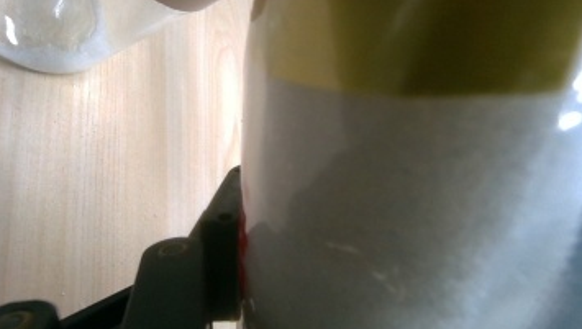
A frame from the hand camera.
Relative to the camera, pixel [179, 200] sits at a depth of 8.4 inches.
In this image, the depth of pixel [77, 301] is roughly 6.0 inches.
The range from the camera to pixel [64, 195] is 6.2 inches.
